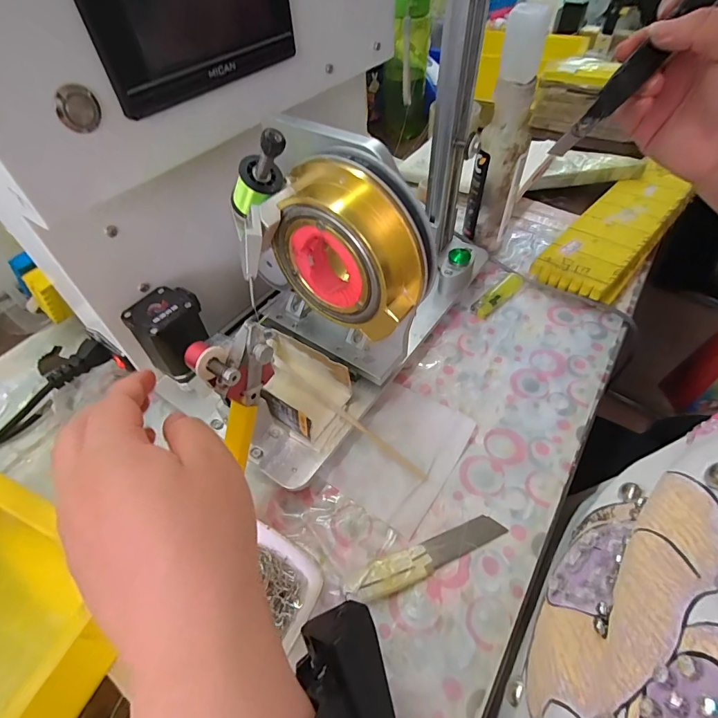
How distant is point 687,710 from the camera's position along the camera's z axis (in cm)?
12.3

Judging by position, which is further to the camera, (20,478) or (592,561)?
(20,478)

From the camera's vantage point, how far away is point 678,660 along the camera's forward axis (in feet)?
0.442

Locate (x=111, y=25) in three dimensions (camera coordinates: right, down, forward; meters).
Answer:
(-0.121, -0.164, 0.198)

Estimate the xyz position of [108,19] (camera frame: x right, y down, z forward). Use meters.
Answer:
(-0.122, -0.165, 0.196)

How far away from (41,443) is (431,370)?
1.177 feet

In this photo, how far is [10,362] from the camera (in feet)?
1.370

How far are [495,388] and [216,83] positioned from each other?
1.045 ft

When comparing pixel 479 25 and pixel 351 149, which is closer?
pixel 351 149

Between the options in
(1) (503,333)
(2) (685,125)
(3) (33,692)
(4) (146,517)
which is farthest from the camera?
(1) (503,333)

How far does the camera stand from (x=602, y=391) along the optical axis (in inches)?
14.47

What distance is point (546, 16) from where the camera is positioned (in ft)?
1.134

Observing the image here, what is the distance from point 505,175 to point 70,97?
0.412m

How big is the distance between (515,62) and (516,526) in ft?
1.307

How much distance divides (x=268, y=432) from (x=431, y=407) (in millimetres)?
143

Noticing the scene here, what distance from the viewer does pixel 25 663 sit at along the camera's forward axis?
0.834ft

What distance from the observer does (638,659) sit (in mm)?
146

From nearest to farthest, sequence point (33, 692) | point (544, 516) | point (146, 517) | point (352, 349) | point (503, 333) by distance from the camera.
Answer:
1. point (146, 517)
2. point (33, 692)
3. point (544, 516)
4. point (352, 349)
5. point (503, 333)

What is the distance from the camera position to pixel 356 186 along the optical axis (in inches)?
9.09

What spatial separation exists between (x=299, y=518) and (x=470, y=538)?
5.03 inches

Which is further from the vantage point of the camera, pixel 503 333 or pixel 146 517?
pixel 503 333

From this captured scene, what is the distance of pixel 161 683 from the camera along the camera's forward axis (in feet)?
0.470

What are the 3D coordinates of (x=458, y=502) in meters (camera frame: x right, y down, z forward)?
(0.077, 0.111, 0.312)
